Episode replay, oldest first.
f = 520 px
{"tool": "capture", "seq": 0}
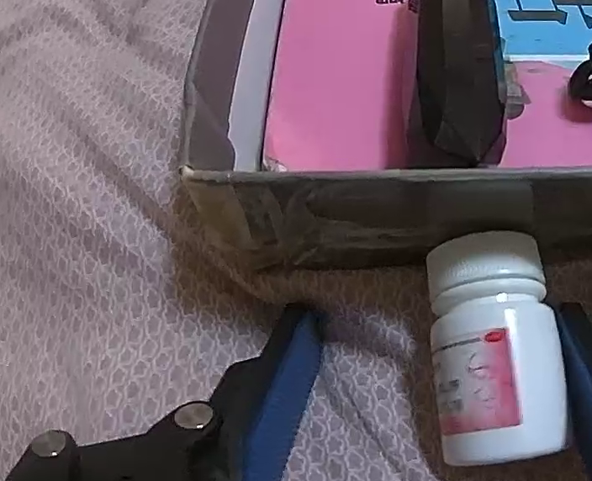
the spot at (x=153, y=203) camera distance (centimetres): 13
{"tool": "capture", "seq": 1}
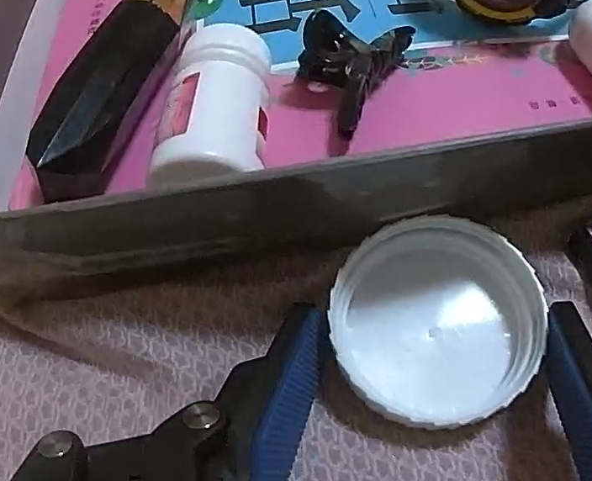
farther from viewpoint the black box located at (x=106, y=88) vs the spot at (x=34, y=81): spot at (x=34, y=81)
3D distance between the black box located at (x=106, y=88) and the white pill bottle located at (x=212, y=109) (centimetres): 3
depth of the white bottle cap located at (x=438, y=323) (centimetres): 12
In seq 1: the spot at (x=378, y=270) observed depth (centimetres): 12
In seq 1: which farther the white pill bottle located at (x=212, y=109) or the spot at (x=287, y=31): spot at (x=287, y=31)
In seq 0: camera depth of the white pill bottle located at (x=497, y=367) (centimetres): 9
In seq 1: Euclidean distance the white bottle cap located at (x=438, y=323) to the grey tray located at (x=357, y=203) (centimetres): 3
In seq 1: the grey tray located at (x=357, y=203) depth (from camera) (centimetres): 11
